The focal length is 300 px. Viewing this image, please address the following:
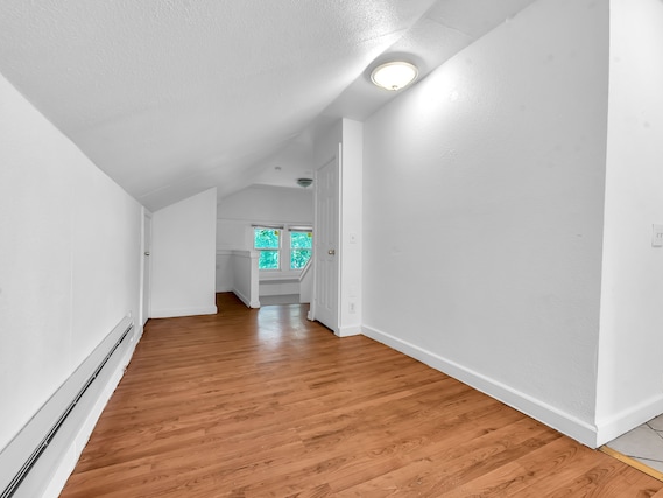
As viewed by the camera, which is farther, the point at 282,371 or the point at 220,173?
the point at 220,173

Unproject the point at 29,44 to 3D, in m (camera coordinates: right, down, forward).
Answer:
(-0.67, -0.46, 0.70)

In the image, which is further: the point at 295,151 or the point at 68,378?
the point at 295,151

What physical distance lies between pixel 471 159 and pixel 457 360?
1493 millimetres

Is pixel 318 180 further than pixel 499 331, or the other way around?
pixel 318 180

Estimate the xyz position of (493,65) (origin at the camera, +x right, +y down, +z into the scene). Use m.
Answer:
(1.08, -1.22, 1.91)

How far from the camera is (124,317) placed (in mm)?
2383

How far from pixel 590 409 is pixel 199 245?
4.71 meters

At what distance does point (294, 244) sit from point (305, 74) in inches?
256

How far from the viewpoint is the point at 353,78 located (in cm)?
230

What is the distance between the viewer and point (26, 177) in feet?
3.13

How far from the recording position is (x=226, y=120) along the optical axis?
71.6 inches

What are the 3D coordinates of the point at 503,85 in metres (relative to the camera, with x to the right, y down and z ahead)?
(1.11, -1.05, 1.84)

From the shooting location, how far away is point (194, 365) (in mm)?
2548

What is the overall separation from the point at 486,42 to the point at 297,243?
6.56 metres

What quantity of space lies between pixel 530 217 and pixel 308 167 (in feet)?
13.7

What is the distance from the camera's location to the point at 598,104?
1391 millimetres

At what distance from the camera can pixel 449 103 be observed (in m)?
2.27

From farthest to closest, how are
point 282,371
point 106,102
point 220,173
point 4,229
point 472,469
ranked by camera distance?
point 220,173 > point 282,371 > point 472,469 > point 106,102 > point 4,229

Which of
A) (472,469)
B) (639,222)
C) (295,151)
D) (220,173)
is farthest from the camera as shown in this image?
(295,151)

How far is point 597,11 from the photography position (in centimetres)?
140

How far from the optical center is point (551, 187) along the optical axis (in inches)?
62.3

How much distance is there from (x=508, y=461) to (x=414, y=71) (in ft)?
8.35
